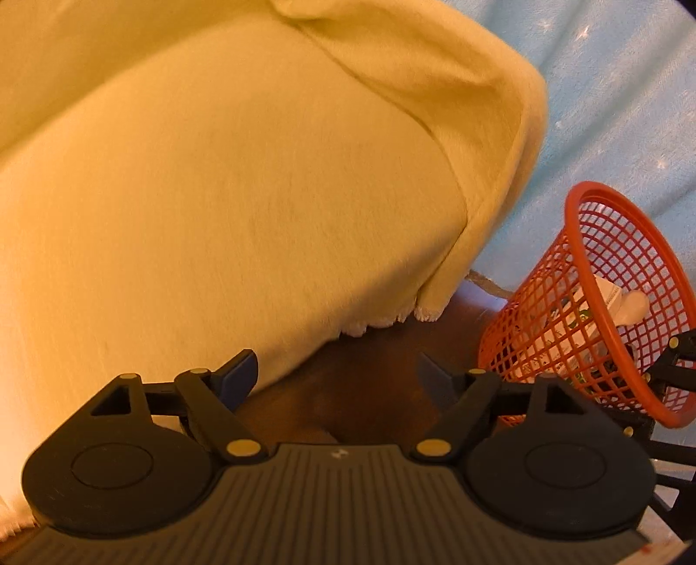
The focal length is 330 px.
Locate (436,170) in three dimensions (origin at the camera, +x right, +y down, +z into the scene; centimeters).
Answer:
(11.5, -13.3, 39.9)

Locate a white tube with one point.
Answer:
(627,304)

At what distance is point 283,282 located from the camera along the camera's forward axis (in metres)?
0.322

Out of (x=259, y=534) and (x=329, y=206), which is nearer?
(x=259, y=534)

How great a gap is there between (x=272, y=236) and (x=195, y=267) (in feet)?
0.283

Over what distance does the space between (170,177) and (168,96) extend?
0.154 metres

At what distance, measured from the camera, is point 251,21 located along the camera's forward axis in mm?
445

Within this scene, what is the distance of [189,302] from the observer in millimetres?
296

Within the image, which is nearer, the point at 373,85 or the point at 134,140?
the point at 134,140

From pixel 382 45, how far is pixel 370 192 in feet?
0.729

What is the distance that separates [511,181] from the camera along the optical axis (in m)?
0.372

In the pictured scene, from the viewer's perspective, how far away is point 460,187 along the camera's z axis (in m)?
0.408

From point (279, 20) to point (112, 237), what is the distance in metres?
0.474

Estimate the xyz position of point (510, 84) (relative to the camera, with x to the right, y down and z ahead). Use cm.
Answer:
(18.1, -21.0, 28.9)

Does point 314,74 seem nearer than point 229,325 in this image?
No

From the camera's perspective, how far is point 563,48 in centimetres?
30.8

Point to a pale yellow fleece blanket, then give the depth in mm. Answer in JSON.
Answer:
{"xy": [261, 195], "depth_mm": 336}

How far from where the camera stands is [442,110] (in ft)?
1.270

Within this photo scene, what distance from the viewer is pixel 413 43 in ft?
1.101
